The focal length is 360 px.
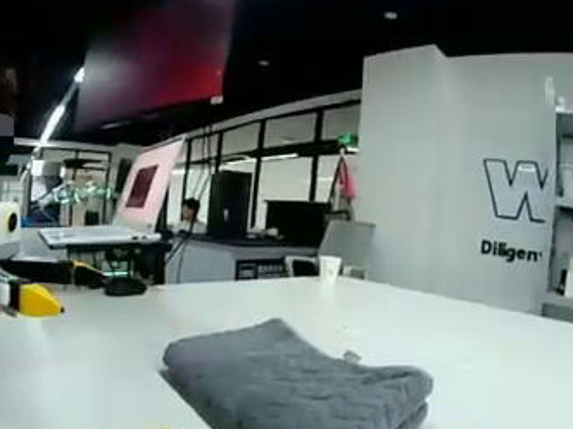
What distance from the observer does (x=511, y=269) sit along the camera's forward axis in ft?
7.80

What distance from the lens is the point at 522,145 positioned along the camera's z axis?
239.2 cm

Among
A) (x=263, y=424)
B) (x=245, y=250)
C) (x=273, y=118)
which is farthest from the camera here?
(x=273, y=118)

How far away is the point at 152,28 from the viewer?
0.85 meters

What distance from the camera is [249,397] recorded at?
281mm

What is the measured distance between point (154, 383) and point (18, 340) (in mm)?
242

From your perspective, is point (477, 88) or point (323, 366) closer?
point (323, 366)

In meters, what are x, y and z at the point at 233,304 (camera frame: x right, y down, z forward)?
(-0.114, 0.191, 0.757)

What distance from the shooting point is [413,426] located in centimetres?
28.0

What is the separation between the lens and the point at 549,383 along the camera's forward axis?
14.97 inches

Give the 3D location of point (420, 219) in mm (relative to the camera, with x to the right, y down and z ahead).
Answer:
(1074, 21, 2797)

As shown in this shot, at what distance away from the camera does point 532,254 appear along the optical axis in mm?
2278

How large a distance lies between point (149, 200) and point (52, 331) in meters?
0.46

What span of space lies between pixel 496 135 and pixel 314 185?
229.2 centimetres

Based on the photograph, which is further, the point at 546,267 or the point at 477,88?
the point at 477,88

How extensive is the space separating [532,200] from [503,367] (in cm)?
243.6

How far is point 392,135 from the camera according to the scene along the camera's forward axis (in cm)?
298.0

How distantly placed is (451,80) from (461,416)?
3.14 metres

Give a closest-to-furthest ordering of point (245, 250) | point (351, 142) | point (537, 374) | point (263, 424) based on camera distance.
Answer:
point (263, 424) → point (537, 374) → point (245, 250) → point (351, 142)

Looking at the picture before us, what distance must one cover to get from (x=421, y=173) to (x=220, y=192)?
5.601ft

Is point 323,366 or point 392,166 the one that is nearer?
point 323,366

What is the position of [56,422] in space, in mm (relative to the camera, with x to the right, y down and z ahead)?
(-206, 171, 230)

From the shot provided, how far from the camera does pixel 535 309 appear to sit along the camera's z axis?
7.214ft
